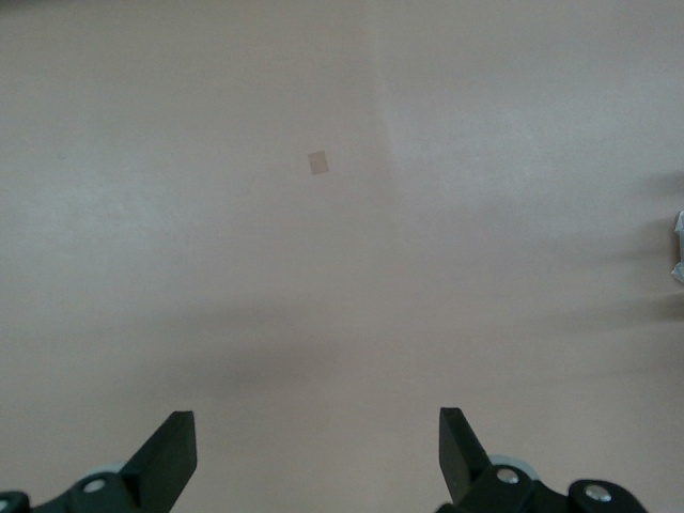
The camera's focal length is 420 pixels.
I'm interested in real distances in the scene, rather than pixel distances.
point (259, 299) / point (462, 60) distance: 43.0 cm
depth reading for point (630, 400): 58.5 cm
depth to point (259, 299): 59.6 cm
